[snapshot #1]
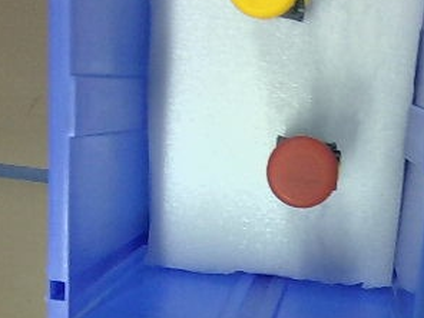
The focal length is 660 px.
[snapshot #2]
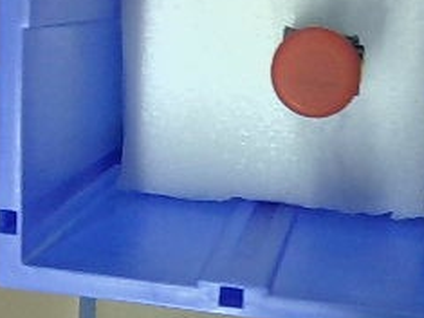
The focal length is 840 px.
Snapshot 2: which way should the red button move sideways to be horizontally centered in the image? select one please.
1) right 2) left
2
